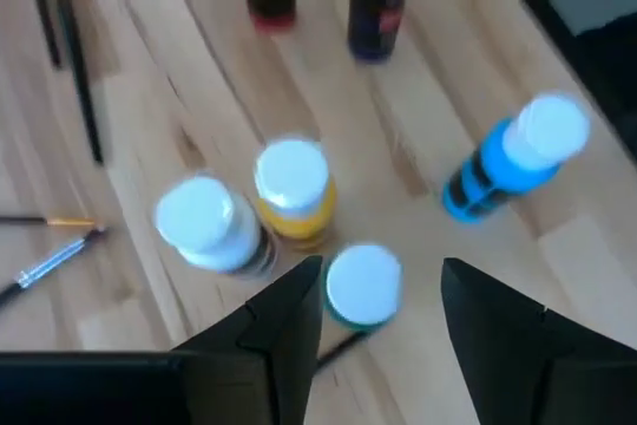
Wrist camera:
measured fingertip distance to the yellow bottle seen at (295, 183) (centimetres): 5.2
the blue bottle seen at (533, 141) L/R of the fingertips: right
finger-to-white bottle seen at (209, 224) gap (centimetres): 6.6
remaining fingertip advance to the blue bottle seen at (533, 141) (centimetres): 5.5
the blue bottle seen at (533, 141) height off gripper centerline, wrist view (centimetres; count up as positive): +3.2
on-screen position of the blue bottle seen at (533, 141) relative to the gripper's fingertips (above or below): above
